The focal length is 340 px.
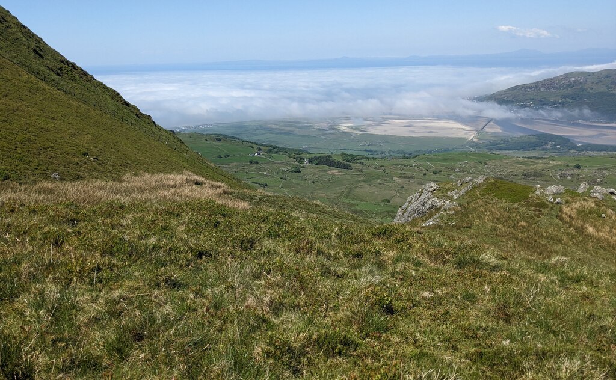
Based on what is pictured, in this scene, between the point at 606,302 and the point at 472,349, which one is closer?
the point at 472,349

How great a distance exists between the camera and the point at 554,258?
475 inches

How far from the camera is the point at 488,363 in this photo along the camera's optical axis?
18.7 ft

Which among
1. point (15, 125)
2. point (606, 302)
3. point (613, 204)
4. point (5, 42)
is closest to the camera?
point (606, 302)

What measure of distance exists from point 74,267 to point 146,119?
66.2 metres

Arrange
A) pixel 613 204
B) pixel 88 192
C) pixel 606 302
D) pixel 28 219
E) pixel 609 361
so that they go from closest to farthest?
pixel 609 361 < pixel 606 302 < pixel 28 219 < pixel 88 192 < pixel 613 204

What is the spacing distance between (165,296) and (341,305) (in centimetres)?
371

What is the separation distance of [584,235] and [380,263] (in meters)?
17.1

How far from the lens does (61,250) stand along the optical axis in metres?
8.39

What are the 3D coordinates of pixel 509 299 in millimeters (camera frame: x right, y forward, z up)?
(4683, 7797, -2533)

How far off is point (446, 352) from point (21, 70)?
5937cm

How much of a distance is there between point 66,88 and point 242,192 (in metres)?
40.7

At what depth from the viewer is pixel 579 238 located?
19.5m

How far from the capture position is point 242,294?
24.0 feet

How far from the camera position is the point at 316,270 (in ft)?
29.7

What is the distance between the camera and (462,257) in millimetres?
10852

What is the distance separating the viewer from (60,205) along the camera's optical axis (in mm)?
12516

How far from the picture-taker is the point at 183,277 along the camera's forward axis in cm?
802

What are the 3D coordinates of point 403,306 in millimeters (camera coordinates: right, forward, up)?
(2103, 7363, -2564)

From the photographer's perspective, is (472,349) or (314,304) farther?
(314,304)

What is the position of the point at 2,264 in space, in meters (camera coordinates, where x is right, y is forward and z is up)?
(-6.66, 7.32, -1.63)

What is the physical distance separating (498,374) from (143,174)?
116ft

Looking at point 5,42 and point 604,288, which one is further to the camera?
point 5,42
